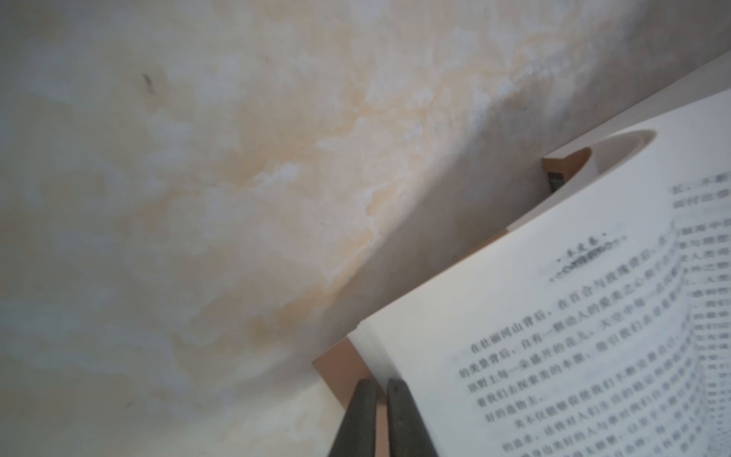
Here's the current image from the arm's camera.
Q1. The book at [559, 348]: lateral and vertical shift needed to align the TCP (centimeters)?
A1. Right 6.3 cm; up 1.8 cm

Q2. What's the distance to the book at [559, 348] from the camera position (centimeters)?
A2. Approximately 8.4 cm

